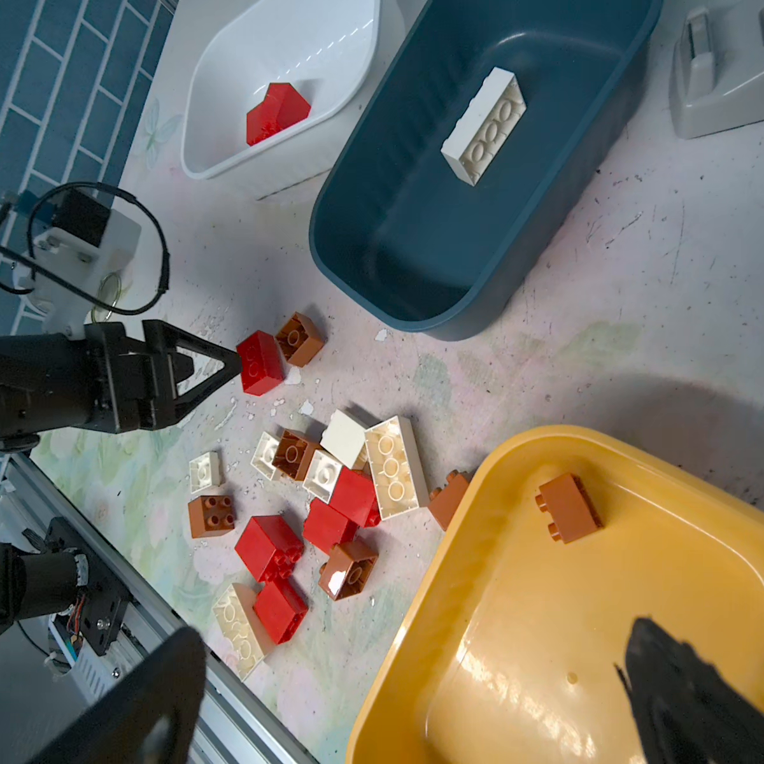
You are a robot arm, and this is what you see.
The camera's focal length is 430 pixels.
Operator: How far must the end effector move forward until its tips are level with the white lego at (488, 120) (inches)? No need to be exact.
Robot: 12
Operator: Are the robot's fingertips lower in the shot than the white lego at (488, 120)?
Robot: yes
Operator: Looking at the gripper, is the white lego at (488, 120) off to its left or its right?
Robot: right
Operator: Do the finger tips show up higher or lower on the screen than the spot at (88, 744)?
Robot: higher
